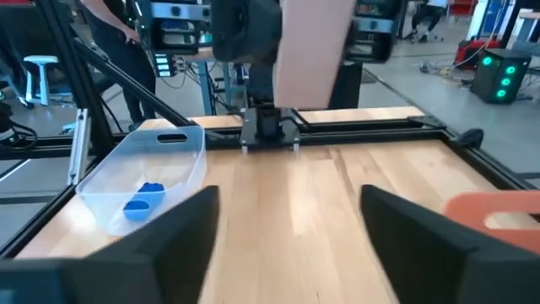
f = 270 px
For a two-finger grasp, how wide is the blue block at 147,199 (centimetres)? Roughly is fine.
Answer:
Maybe 3 centimetres.
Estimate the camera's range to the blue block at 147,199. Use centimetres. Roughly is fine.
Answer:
Close to 35 centimetres.
